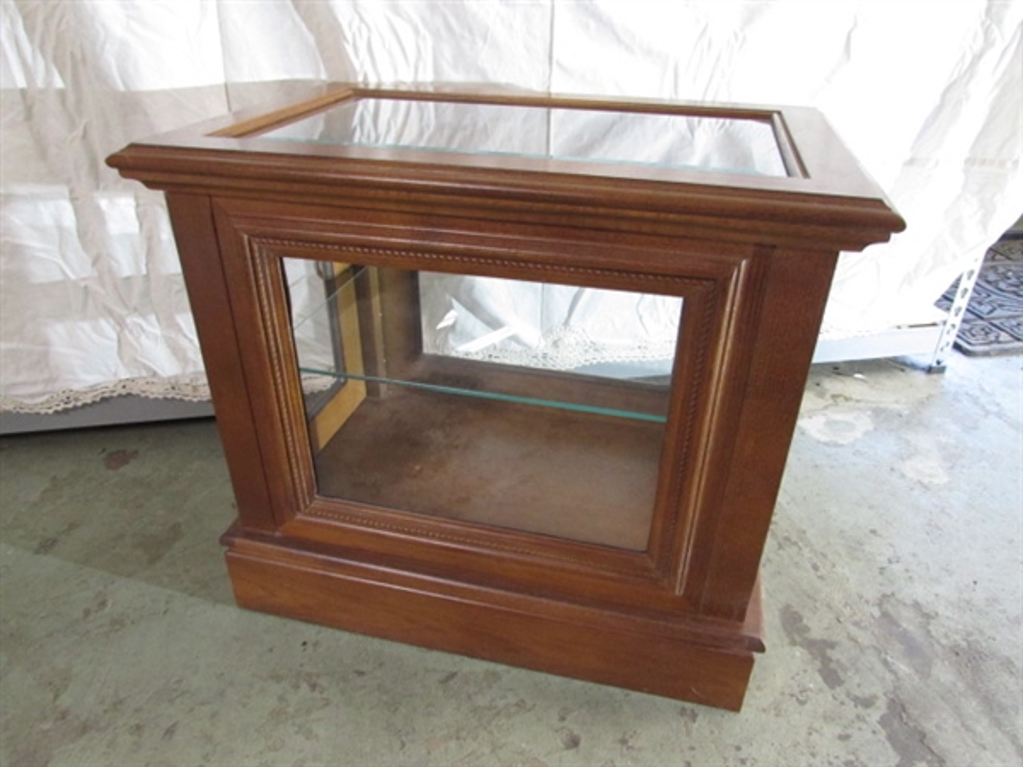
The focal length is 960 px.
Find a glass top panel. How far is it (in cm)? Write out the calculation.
Position in the image: (546, 135)
Opposite edges: (265, 135), (776, 145)
Apparent span = √((776 - 265)² + (145 - 135)²) = 511 px
Real span ≈ 48.0 cm
Distance = focal length × real span / apparent span = 960 × 48.0 / 511 = 90.2 cm
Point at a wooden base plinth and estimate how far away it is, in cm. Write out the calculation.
Position in the image: (491, 622)
Opposite edges: (231, 571), (747, 679)
Apparent span = √((747 - 231)² + (679 - 571)²) = 527 px
Real span ≈ 51.6 cm
Distance = focal length × real span / apparent span = 960 × 51.6 / 527 = 94.0 cm
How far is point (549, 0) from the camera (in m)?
1.066
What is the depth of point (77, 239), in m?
1.146
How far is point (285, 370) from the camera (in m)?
0.877
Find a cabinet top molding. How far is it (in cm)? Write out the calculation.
Position in the image: (537, 159)
Opposite edges: (108, 159), (885, 200)
Apparent span = √((885 - 108)² + (200 - 159)²) = 778 px
Real span ≈ 62.8 cm
Distance = focal length × real span / apparent span = 960 × 62.8 / 778 = 77.5 cm
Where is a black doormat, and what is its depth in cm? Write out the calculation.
Position in the image: (994, 304)
Opposite edges: (981, 355), (1010, 237)
Apparent span = √((1010 - 981)² + (355 - 237)²) = 122 px
Real span ≈ 21.5 cm
Distance = focal length × real span / apparent span = 960 × 21.5 / 122 = 169.2 cm
